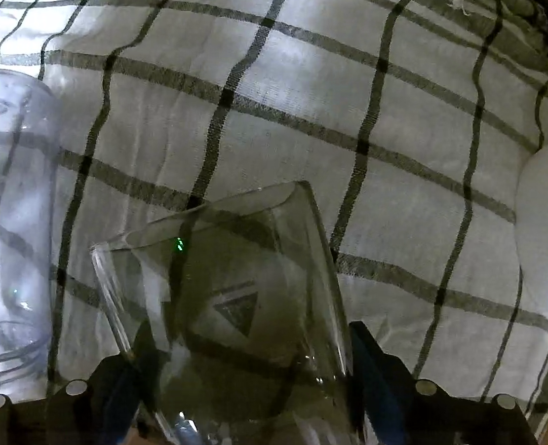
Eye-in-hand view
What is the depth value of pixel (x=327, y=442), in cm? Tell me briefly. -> Seen from the camera, pixel (x=327, y=442) lies at a depth of 7.4cm.
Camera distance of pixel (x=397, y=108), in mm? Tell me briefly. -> Looking through the camera, pixel (x=397, y=108) is about 134mm away.
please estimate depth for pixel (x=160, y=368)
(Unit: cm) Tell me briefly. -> In this image, the depth of pixel (x=160, y=368) is roughly 7.6cm.
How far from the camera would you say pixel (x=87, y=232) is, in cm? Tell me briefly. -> Along the camera's viewing axis, pixel (x=87, y=232) is 11.8cm out.
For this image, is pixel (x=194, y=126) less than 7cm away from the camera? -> no
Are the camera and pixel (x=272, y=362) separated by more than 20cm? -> no
